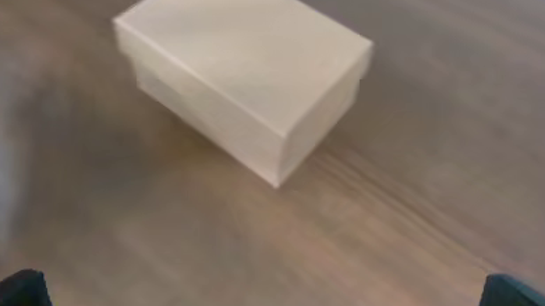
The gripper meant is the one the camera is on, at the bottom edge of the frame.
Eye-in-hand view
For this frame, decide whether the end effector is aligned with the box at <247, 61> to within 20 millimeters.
Nope
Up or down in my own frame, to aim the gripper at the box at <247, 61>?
Down
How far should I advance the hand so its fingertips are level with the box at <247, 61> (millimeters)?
Around 308 millimeters
